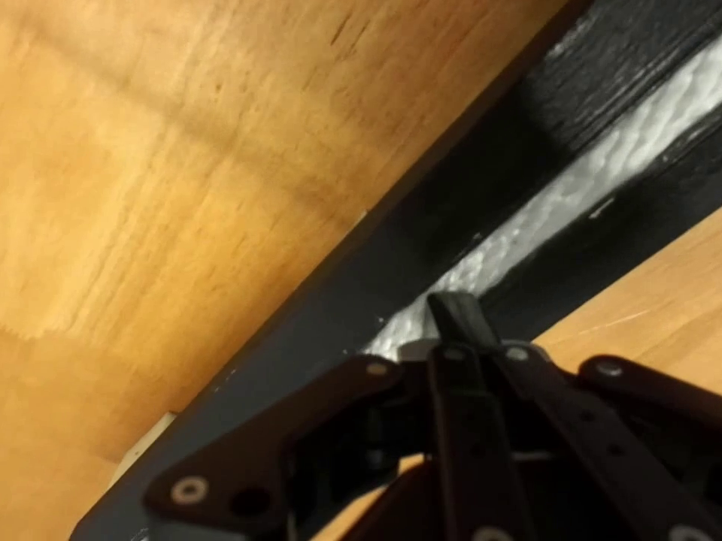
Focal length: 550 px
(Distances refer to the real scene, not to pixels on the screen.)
- point [164, 394]–point [295, 140] distance: 17 centimetres
- depth to point [295, 140]: 20 centimetres
- direct distance point [693, 122]–point [578, 333]: 13 centimetres
- point [205, 191] observed depth: 22 centimetres
- direct distance point [472, 437]–point [205, 191]: 16 centimetres
